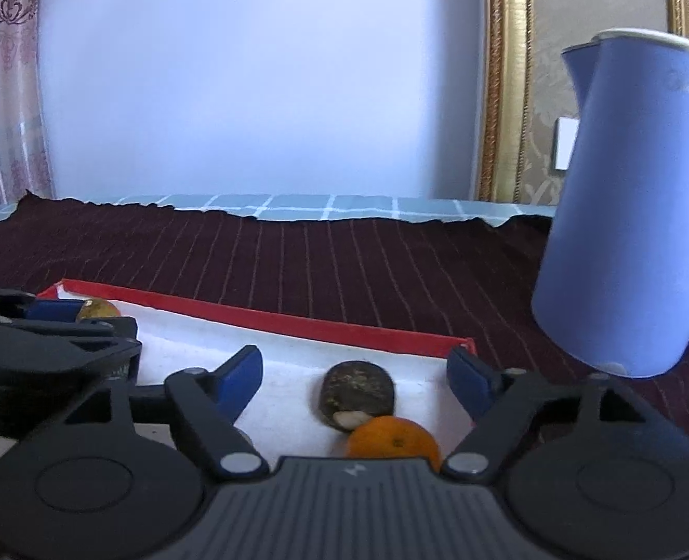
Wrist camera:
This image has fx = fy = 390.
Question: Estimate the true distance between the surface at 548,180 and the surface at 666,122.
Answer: 465 millimetres

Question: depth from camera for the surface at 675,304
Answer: 188 millimetres

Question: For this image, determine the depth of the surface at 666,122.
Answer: 154 millimetres

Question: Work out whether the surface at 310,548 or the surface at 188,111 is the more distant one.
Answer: the surface at 188,111

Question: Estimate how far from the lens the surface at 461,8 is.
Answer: 559 millimetres

